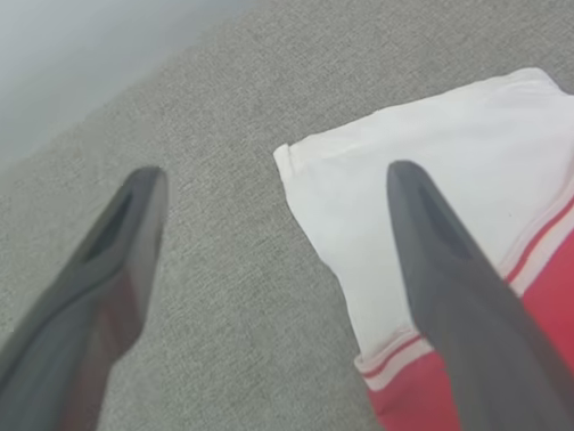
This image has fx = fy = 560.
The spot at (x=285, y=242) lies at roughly 0.275m from the camera.
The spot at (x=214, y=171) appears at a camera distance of 0.304m.
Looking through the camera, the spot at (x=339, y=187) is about 0.275m away.
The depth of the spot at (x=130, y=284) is 0.089m.
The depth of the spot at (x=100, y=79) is 0.518m.
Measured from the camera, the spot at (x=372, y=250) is 0.261m away.
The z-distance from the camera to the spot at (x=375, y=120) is 0.287m.
